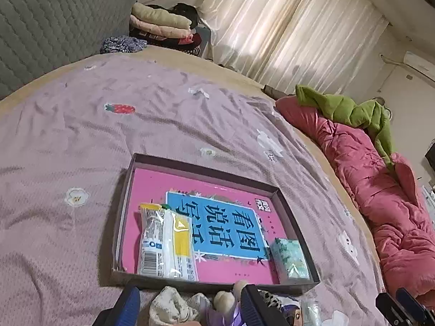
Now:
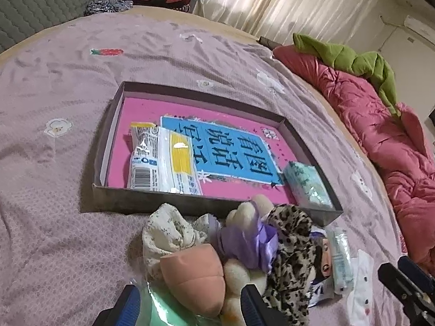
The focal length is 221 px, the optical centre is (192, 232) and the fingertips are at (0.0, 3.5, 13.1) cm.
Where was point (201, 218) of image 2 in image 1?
[194, 297]
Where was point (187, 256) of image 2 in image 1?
out of view
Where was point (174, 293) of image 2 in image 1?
out of view
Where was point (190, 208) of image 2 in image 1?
[187, 288]
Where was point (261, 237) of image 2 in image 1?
[235, 323]
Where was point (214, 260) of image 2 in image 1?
out of view
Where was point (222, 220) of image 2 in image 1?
[211, 298]
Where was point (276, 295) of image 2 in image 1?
out of view
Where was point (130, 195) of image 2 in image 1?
[141, 278]
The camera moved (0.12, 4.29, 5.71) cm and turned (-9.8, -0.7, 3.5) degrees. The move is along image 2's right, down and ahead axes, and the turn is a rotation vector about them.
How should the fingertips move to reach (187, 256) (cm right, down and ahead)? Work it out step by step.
Same point in image 1: out of view, so can't triangulate
Estimated depth ≈ 13.7 cm
Right of the camera = (x - centre x) · depth / focal length = (187 - 192) · 13.7 / 221 = -0.3 cm
Down from the camera = (y - centre y) · depth / focal length = (256 - 232) · 13.7 / 221 = 1.5 cm
From the fingertips = (right, down, depth) - fingertips = (-0.3, 1.5, 13.7) - (0.0, 3.5, 13.1) = (-0.3, -2.0, 0.6) cm
Would the fingertips close on that exact spot? maybe
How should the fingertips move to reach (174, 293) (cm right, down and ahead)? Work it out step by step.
Same point in image 1: out of view, so can't triangulate
Estimated depth ≈ 13.6 cm
Right of the camera = (x - centre x) · depth / focal length = (174 - 192) · 13.6 / 221 = -1.1 cm
Down from the camera = (y - centre y) · depth / focal length = (293 - 232) · 13.6 / 221 = 3.8 cm
From the fingertips = (right, down, depth) - fingertips = (-1.1, 3.8, 13.6) - (0.0, 3.5, 13.1) = (-1.1, 0.3, 0.5) cm
Would the fingertips close on that exact spot? yes
